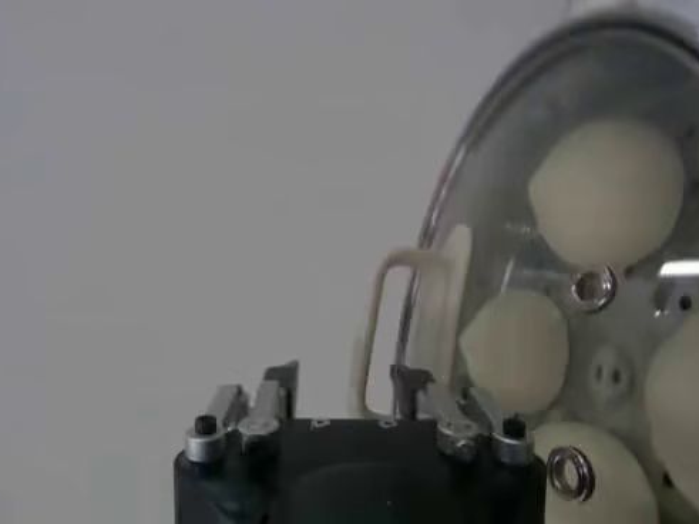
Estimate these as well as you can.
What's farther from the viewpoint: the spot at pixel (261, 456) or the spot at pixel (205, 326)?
The spot at pixel (205, 326)
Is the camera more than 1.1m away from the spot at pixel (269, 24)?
No
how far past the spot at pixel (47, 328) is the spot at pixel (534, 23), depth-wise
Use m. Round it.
0.15m
